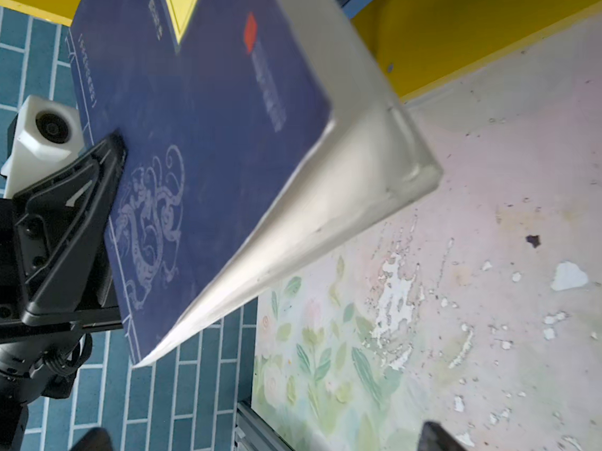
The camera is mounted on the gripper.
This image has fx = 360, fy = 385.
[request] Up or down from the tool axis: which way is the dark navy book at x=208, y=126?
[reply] You'd move up.
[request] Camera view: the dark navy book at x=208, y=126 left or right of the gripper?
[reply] Hmm, left.
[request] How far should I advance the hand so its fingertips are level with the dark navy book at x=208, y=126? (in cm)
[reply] 4.2 cm more.
